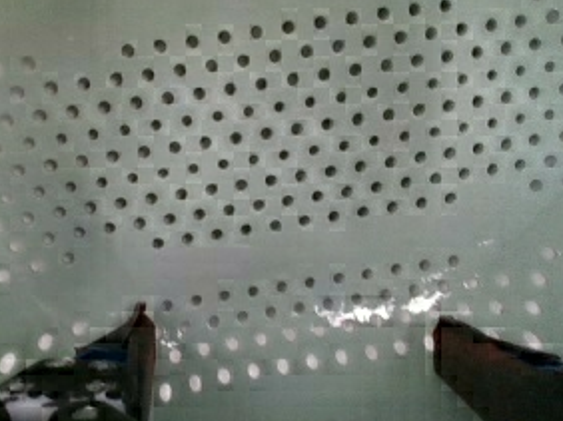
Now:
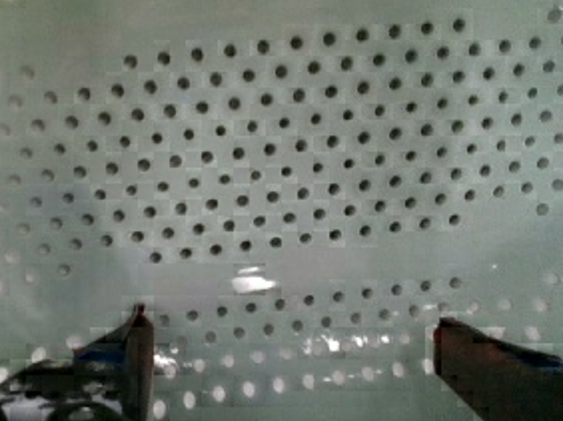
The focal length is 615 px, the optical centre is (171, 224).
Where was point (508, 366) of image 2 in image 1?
on the gripper
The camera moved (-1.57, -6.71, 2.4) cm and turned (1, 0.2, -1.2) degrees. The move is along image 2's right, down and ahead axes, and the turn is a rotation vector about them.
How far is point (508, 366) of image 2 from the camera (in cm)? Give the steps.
Match in image 1: it moves with the camera, so can't triangulate
Depth by eye ≈ 13.8 cm
